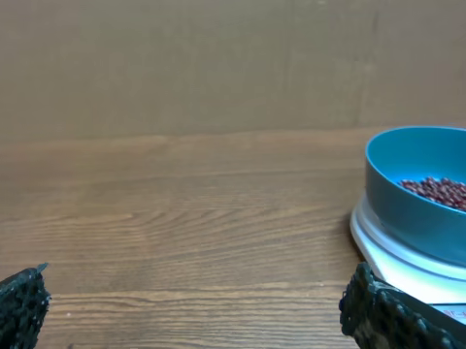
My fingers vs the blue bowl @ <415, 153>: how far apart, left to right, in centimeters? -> I'd say 24.0 centimeters right.
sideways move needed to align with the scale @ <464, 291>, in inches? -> Just about 8.4 inches right.
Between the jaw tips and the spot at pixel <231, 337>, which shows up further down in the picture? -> In the picture, the spot at pixel <231, 337> appears further down.
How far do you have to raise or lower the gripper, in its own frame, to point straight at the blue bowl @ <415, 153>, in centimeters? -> Move 6.0 centimeters down.
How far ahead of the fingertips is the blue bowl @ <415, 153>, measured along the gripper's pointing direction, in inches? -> Around 10.1 inches forward.
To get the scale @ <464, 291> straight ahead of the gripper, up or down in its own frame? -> Move down.
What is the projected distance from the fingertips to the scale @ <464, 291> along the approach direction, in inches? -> Around 4.6 inches to go.
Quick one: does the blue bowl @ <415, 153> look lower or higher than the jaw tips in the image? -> In the image, the blue bowl @ <415, 153> appears higher than the jaw tips.
